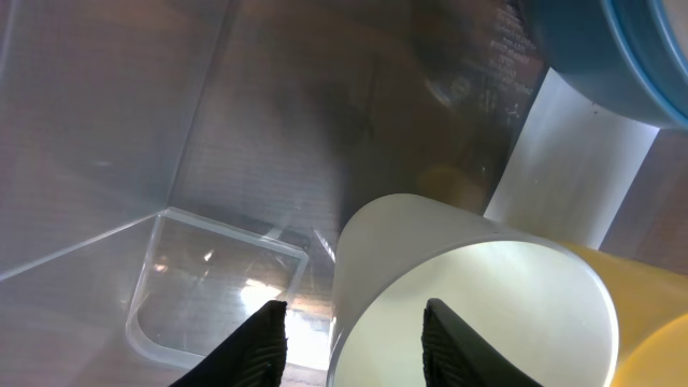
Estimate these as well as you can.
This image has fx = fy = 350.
pixel x=587, y=134 distance from viewpoint: 174 mm.
farther one between pixel x=664, y=38 and pixel x=19, y=47: Pixel x=19, y=47.
estimated depth of pixel x=500, y=196: 176 mm.
